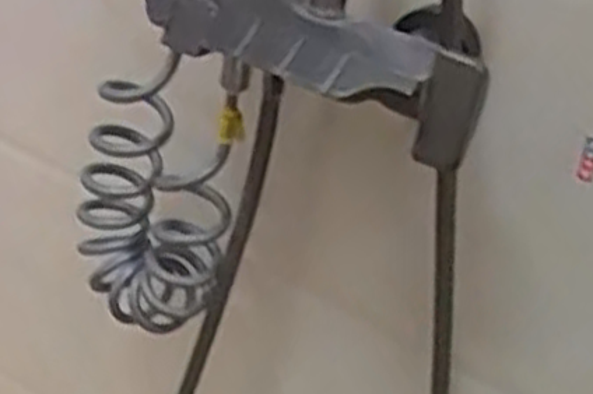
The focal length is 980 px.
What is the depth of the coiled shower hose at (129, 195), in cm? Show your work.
Edges: (169, 53), (176, 329)
Real size ≈ 21.0 cm
Size in pixels = sqrt((176 - 169)^2 + (329 - 53)^2) = 276 px
Distance from the camera = focal length * real size / size in pixels = 980 * 21.0 / 276 = 74.6 cm
